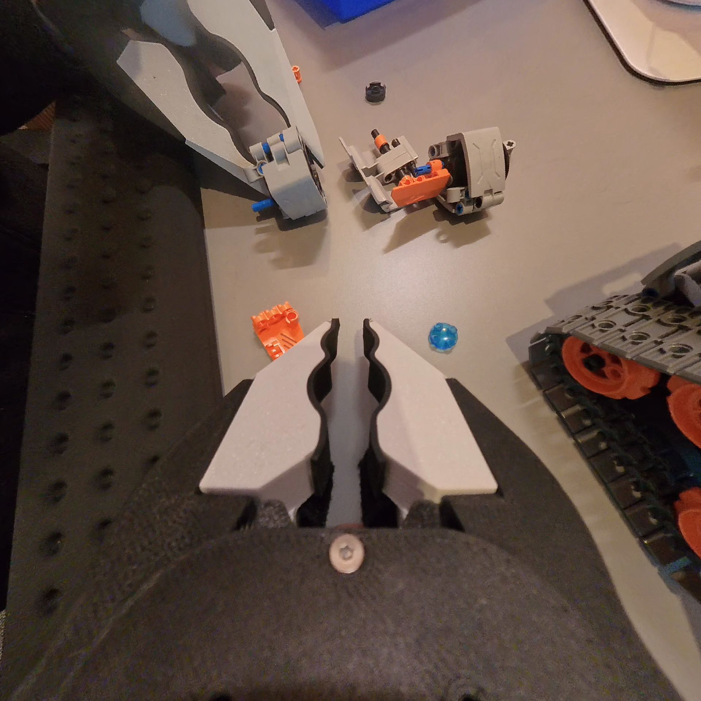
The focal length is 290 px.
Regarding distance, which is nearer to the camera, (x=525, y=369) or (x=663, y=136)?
(x=525, y=369)

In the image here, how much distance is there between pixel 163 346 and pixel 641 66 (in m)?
0.385

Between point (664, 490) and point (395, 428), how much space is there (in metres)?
0.147

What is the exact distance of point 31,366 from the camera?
0.517 feet

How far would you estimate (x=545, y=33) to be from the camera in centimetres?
24.3

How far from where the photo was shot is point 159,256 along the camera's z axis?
174 millimetres

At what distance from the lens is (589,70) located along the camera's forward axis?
22.7 centimetres

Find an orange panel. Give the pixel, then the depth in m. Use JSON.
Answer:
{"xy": [276, 332], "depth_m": 0.172}

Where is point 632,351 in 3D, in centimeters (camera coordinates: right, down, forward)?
(9.9, 0.0, 10.4)

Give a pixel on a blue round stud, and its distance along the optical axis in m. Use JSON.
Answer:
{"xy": [443, 337], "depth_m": 0.162}

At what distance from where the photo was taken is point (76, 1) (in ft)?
0.447

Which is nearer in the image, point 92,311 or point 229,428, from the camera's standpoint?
point 229,428

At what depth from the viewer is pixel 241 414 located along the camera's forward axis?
0.081 meters

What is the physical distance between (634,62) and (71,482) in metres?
0.449

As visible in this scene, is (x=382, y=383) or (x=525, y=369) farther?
(x=525, y=369)

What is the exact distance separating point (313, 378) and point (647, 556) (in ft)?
0.559

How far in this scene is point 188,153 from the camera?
0.702ft

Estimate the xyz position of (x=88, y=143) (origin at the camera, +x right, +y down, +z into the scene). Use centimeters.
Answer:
(-18.4, -14.5, 20.6)

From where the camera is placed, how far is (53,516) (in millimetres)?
133
